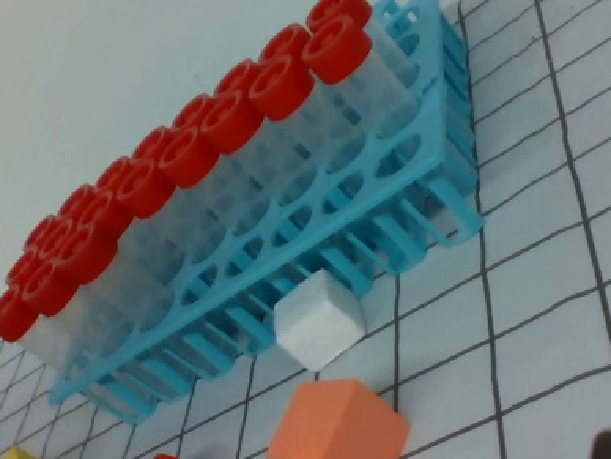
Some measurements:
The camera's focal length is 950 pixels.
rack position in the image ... [405, 201]
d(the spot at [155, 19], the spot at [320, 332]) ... 292 mm.
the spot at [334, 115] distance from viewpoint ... 435 mm.
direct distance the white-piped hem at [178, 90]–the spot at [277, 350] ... Not in frame.
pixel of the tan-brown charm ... Can't see any tan-brown charm.
